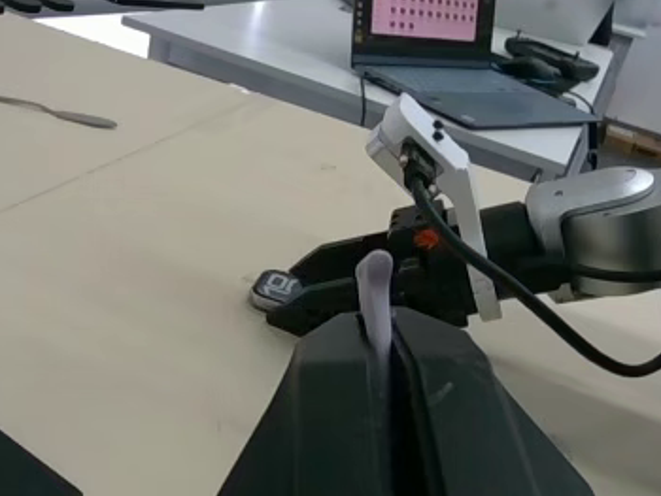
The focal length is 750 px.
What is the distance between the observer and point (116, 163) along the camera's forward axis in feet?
1.734

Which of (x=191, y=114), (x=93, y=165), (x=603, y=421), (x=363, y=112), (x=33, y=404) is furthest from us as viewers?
(x=363, y=112)

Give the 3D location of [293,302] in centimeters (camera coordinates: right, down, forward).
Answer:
(-2.1, 2.9, 38.6)

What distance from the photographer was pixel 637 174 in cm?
35.9

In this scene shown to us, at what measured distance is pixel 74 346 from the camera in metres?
0.336

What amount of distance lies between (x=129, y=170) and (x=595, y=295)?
12.83 inches

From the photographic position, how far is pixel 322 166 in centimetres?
62.7

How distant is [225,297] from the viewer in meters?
0.403

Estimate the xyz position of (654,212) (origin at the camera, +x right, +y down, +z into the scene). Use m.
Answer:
(0.145, -0.016, 0.334)

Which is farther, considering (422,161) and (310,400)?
(422,161)

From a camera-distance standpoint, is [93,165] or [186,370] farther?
[93,165]

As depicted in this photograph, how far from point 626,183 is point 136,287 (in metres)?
0.252

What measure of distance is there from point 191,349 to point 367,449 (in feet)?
0.980

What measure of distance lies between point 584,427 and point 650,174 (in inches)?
5.05

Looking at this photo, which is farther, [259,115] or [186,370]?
[259,115]

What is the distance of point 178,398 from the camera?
32.1 cm

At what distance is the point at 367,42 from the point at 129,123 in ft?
1.955

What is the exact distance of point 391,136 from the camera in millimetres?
347

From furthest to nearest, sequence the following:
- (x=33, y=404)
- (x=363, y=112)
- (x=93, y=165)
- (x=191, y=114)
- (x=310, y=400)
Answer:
(x=363, y=112) → (x=191, y=114) → (x=93, y=165) → (x=33, y=404) → (x=310, y=400)

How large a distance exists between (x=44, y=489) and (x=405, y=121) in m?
0.215

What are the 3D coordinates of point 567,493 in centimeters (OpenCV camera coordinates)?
(2.1, 2.2, 6.5)

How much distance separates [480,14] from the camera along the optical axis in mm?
1278

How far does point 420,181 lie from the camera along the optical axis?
1.149 ft
